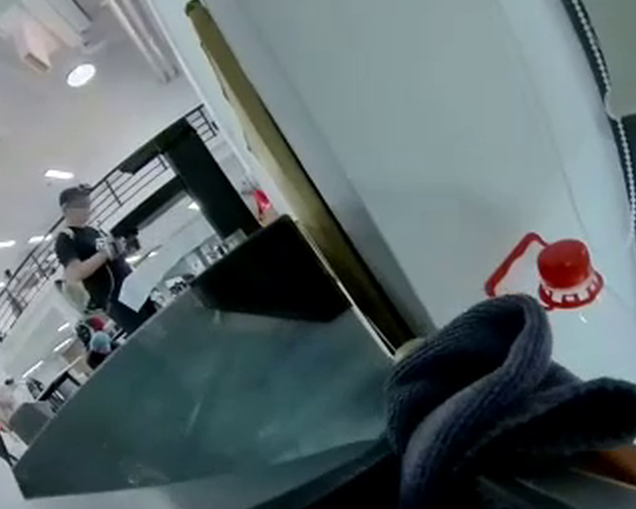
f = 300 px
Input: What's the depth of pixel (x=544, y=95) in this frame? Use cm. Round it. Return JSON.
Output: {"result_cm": 16}
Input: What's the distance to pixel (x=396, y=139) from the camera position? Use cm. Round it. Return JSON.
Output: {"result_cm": 16}
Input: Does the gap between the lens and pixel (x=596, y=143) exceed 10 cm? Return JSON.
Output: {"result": true}
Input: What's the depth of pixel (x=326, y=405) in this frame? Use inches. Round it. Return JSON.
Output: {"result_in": 7}
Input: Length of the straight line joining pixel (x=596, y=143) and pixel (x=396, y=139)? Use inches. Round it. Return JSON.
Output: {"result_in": 7}
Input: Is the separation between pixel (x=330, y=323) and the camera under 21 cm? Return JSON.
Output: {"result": true}
